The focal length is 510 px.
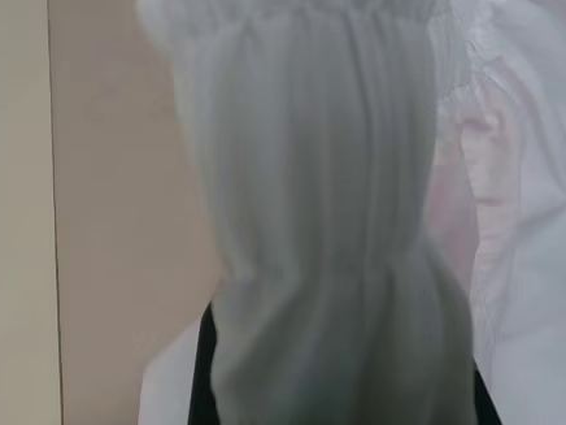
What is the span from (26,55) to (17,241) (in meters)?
0.144

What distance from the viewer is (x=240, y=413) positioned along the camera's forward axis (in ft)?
0.229

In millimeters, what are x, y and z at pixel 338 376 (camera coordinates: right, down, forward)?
(7, 22, 73)

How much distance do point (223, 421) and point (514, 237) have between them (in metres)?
0.142

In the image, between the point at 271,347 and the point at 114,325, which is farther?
the point at 114,325

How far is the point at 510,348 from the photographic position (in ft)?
0.660

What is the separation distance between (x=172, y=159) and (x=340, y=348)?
22.2 cm

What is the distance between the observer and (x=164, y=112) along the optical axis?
29.6 centimetres

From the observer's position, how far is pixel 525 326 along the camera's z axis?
0.203 metres

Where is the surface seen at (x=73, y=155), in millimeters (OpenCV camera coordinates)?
(-126, -34, 302)

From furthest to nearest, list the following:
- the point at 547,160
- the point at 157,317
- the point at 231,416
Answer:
1. the point at 157,317
2. the point at 547,160
3. the point at 231,416

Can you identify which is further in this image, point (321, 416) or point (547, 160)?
point (547, 160)

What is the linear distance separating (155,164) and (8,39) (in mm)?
182

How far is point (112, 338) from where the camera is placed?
0.249 m

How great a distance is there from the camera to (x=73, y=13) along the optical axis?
1.160 feet

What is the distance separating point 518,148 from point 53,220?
238 millimetres

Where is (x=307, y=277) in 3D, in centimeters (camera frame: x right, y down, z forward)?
(0.5, 1.5, 12.4)

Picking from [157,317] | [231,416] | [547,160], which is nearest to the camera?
[231,416]

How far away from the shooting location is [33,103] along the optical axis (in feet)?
1.078

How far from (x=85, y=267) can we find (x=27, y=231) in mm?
49

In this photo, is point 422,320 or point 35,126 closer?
point 422,320

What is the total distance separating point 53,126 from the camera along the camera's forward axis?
316 millimetres

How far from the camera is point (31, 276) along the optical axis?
0.907 ft
